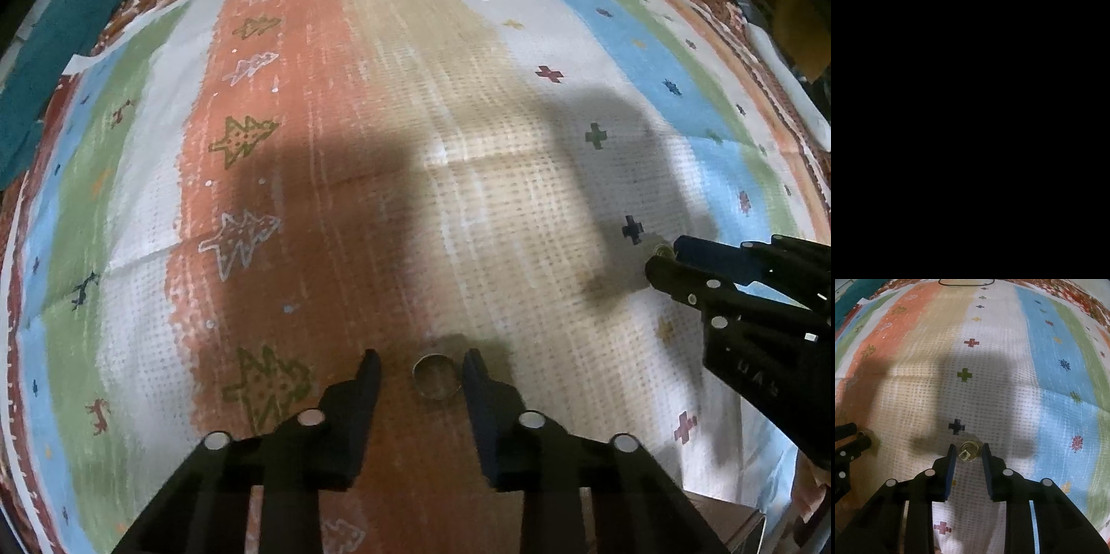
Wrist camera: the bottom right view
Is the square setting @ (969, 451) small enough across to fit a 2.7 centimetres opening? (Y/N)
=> Y
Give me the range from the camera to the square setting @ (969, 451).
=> 0.120 metres
